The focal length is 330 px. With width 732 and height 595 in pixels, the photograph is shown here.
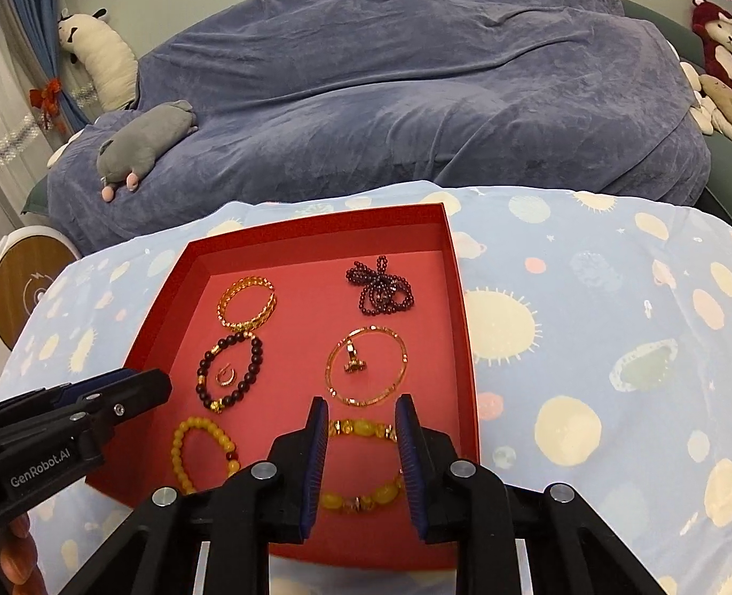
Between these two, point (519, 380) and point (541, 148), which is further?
point (541, 148)

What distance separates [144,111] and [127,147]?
56.8cm

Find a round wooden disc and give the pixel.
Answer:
(31,282)

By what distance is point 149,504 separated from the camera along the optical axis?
5.5 cm

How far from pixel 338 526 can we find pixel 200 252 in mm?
271

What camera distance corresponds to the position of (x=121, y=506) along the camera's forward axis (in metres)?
0.167

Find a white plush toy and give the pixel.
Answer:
(103, 58)

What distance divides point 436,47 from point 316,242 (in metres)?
0.977

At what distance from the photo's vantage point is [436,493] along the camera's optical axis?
0.227 feet

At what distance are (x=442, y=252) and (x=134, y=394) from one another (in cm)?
24.4

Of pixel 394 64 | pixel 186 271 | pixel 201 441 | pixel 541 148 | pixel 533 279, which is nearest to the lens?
pixel 201 441

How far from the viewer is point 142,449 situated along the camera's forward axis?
0.197 m

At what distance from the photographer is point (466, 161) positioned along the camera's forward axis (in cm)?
69.2

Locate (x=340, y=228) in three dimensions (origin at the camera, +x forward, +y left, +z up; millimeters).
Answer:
(274, 21, 58)

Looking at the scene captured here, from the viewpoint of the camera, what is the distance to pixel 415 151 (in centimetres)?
69.7

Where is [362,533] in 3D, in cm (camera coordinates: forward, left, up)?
(14.7, 0.1, -12.7)

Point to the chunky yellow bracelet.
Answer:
(359,464)

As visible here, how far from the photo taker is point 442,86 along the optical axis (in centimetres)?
79.2

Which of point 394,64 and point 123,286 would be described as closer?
point 123,286

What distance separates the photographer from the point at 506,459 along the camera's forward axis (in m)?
0.161
